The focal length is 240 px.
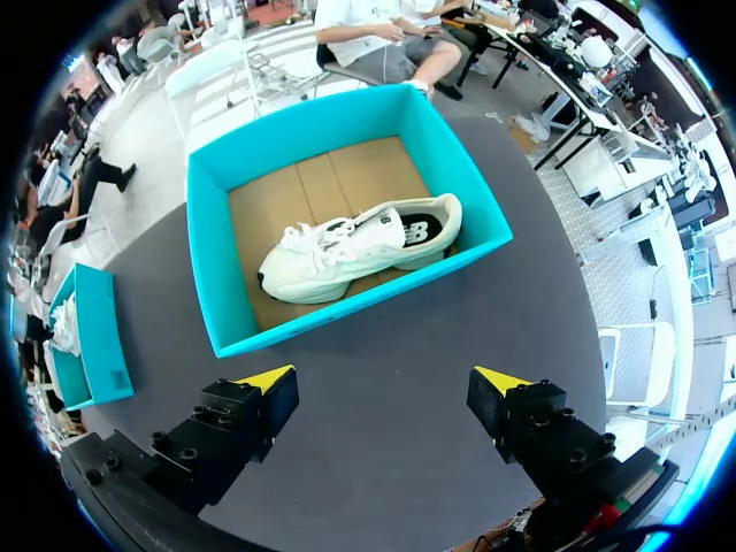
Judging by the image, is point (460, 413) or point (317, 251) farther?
point (460, 413)

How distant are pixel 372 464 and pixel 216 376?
0.305m

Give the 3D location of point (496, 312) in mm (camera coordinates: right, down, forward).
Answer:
(197, 52, 395)

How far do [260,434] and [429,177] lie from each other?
1.378ft

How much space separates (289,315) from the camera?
0.352m

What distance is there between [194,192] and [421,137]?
361 mm

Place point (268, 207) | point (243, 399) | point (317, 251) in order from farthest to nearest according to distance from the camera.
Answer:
point (268, 207)
point (317, 251)
point (243, 399)

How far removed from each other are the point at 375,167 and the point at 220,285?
32.6 cm

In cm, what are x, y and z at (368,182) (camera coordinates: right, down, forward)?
(-2.9, -17.8, 40.1)

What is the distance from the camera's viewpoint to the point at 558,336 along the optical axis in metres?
0.405

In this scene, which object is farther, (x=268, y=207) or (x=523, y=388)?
(x=268, y=207)

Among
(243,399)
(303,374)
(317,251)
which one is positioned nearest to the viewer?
(243,399)

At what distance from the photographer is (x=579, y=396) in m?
0.390

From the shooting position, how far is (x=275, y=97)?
128.8 cm

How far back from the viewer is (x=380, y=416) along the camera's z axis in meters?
0.345

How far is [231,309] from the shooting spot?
269mm

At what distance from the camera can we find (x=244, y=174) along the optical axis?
13.64 inches

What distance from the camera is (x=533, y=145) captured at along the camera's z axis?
1335mm

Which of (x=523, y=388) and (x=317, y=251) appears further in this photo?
(x=317, y=251)

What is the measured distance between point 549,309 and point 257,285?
1.793ft

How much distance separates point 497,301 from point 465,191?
203 millimetres

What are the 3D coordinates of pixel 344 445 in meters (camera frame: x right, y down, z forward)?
(-0.066, 0.267, 0.329)

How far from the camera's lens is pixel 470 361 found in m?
0.376
